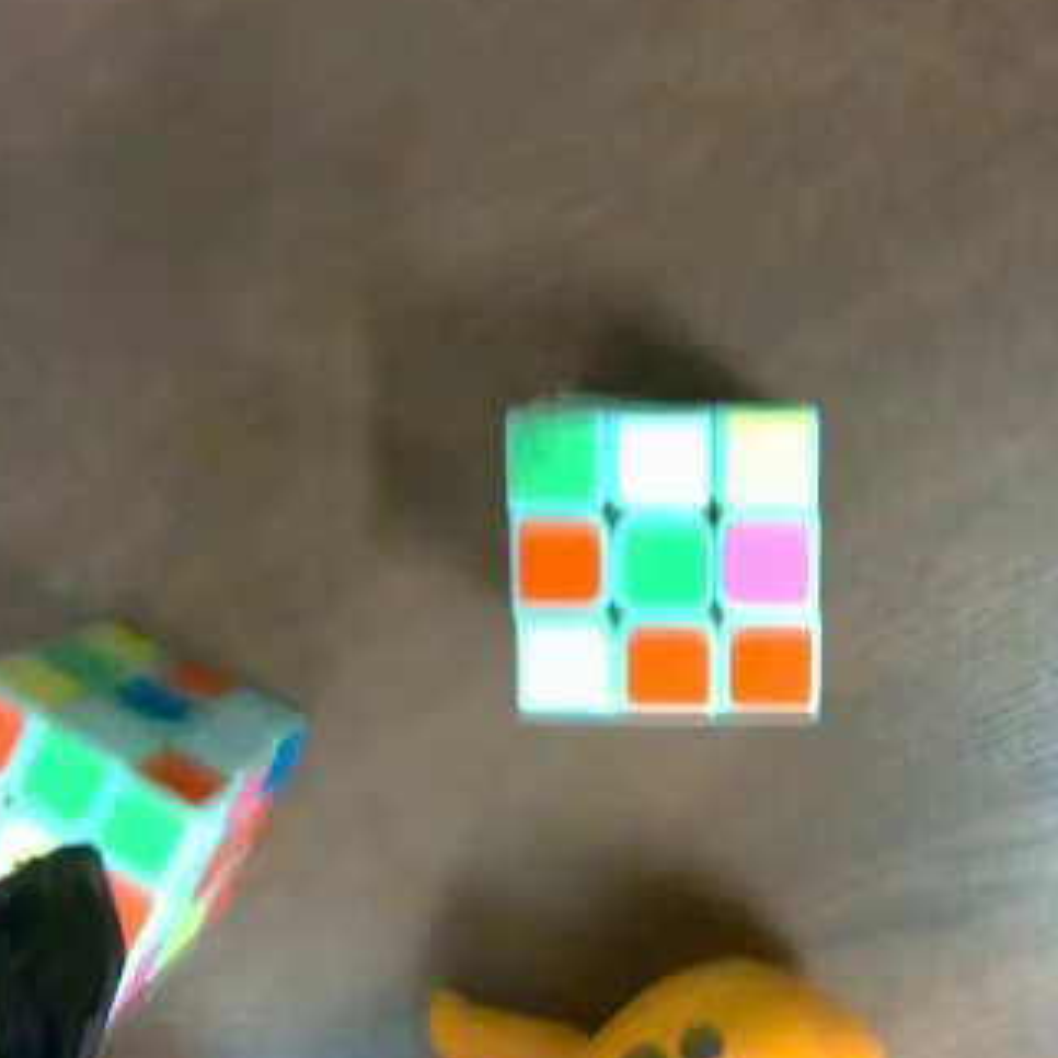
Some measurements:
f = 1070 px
How wide does the hand have to open to take the cube at pixel (665,530)? A rough figure will do. Reply in plain English.
Answer:
The cube at pixel (665,530): about 6cm.
What depth would a depth sensor at the camera report for the orange toy? A rough figure will do. Reply in plain English.
Answer:
Roughly 21cm.
